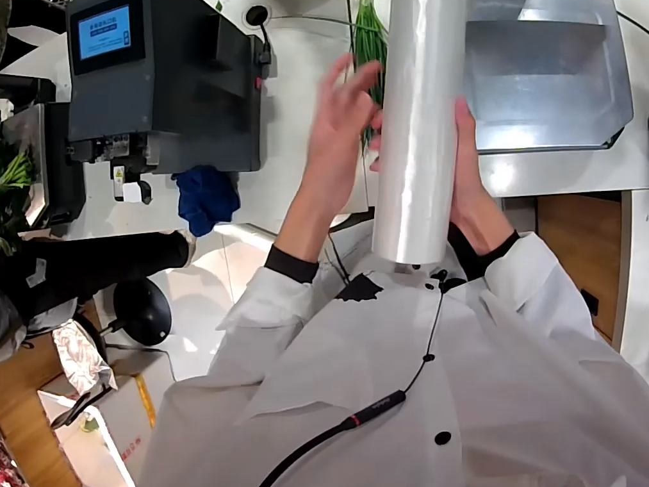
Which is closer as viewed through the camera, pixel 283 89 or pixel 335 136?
pixel 335 136

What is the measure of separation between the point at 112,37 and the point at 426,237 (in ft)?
1.494

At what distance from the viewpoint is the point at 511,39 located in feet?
1.755

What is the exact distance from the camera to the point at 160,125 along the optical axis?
2.072 ft

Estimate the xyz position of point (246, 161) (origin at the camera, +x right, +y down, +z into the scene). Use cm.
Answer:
(-15.4, -15.9, 74.8)

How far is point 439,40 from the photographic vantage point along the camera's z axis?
331 millimetres

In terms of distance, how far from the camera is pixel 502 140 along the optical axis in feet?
1.914

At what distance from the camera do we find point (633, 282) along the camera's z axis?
0.699 meters

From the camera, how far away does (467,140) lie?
370mm

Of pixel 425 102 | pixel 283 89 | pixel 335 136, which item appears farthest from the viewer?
pixel 283 89

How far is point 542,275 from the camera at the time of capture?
0.398 m

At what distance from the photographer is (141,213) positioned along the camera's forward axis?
869 millimetres

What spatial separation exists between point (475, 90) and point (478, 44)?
0.266ft

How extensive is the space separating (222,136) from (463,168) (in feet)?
1.582

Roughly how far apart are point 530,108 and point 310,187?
1.379 feet

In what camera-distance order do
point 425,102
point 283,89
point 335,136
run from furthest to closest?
point 283,89, point 335,136, point 425,102

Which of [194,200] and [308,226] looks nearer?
[308,226]

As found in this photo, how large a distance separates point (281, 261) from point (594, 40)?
0.639 meters

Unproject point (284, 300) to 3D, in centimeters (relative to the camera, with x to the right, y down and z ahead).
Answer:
(-4.3, 6.1, 42.0)

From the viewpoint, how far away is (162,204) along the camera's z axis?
0.851 meters

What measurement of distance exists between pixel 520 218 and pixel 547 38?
1126 mm

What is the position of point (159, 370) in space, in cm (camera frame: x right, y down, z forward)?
(-80.3, 61.6, 171.9)

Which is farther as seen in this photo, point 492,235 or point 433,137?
point 492,235
